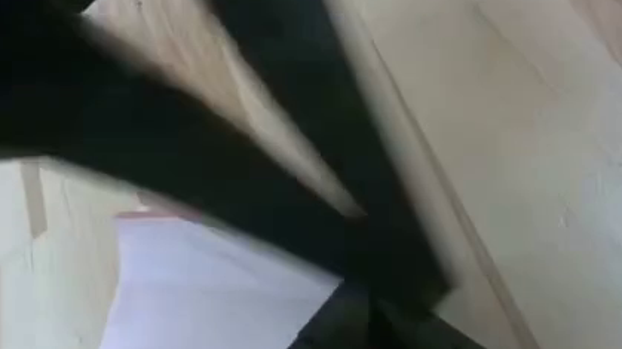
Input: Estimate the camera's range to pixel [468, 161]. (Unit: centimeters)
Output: Estimated at 9.8 cm.
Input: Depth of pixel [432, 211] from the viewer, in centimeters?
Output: Somewhere near 9.9 cm.
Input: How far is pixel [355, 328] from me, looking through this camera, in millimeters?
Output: It's about 77 mm away.
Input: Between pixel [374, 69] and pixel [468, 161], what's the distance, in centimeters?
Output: ~3.2 cm
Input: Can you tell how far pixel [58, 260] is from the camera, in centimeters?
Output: Pixel [58, 260] sits about 14.4 cm away.
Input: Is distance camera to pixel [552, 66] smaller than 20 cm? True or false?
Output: True
